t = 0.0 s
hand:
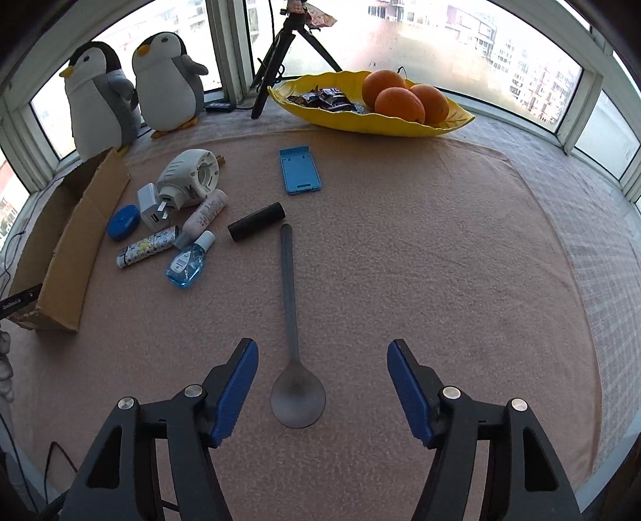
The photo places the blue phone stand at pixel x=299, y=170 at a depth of 25.1cm.
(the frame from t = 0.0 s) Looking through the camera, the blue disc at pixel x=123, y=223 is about 21.6cm away.
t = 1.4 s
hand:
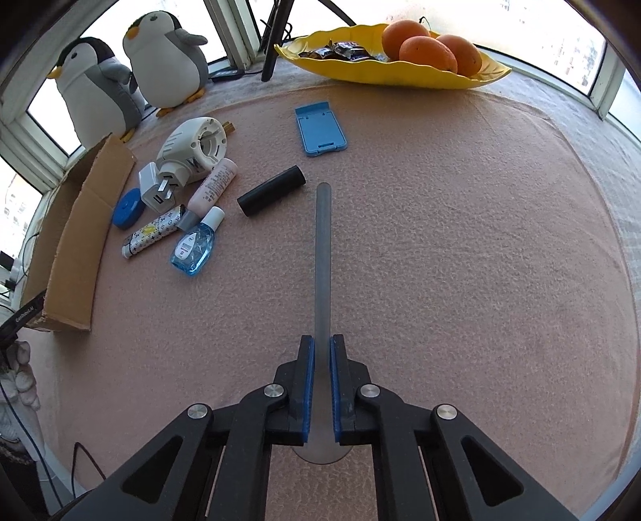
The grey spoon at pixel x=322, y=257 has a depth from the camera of 15.5cm.
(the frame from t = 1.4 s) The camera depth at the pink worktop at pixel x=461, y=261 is 14.4cm.
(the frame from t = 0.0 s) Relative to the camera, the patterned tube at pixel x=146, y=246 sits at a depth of 20.1cm.
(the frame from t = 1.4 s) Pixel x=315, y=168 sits 18.7cm from the camera.
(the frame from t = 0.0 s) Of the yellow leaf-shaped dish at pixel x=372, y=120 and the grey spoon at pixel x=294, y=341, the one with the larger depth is the yellow leaf-shaped dish.
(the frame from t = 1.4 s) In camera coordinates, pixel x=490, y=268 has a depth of 13.9cm.
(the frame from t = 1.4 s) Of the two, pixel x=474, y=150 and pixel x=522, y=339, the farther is pixel x=474, y=150.
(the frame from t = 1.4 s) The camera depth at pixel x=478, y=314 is 13.1cm.
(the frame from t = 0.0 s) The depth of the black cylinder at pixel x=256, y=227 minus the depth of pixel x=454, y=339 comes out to 4.0cm.
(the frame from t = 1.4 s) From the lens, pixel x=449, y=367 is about 12.4cm away.
